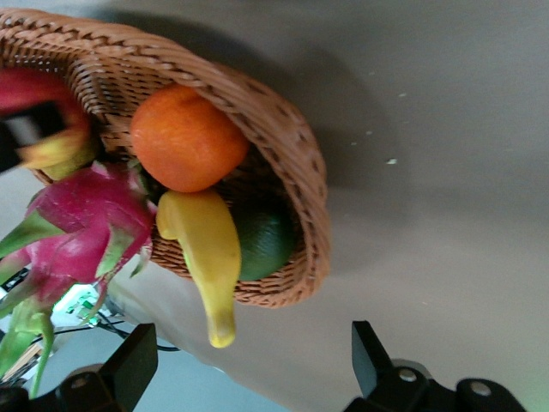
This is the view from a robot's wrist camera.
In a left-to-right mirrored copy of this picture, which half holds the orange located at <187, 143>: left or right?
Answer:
right
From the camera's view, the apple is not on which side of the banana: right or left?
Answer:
right
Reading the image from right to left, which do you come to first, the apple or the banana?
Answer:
the banana
